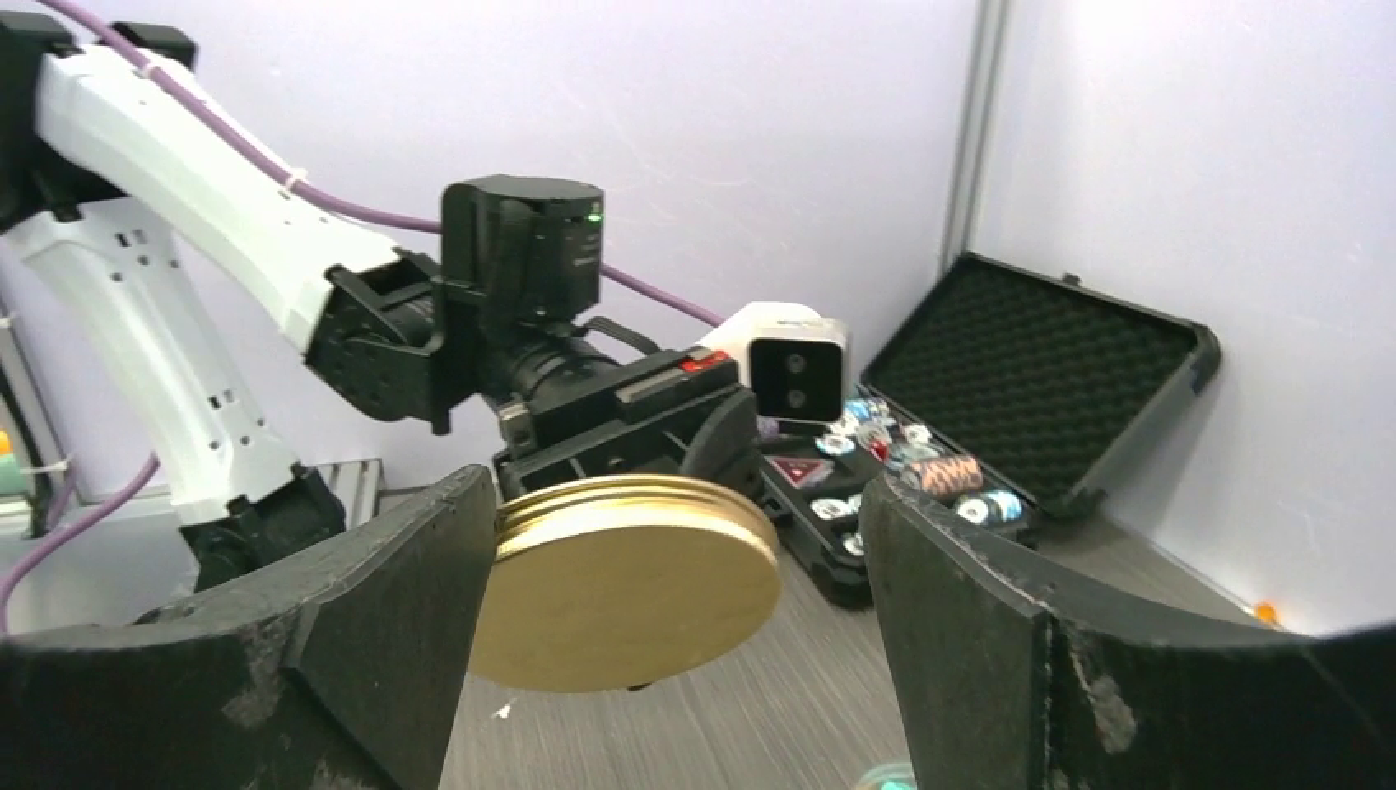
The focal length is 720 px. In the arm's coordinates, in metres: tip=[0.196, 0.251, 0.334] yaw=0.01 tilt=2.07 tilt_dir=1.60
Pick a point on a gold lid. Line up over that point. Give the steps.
Gold lid: at (632, 588)
Going straight down, the gripper lands at: (674, 513)
Error right in the picture ≈ -0.009 m
Error up in the picture ≈ 0.002 m
Picture right, in the arm's axes = (cos(yaw), sin(yaw)) = (cos(0.01), sin(0.01)) = (1.000, 0.010)
Picture up, in the arm's axes = (-sin(yaw), cos(yaw)) = (-0.010, 1.000)
Move = error right × picture right + error up × picture up = -0.009 × (1.000, 0.010) + 0.002 × (-0.010, 1.000) = (-0.009, 0.002) m
Goal = tip + move = (0.196, 0.251) + (-0.009, 0.002) = (0.187, 0.253) m
Length of the move = √((-0.009)² + 0.002²) = 0.009 m
Lined up to begin with (within 0.02 m)? 0.009 < 0.02, so yes
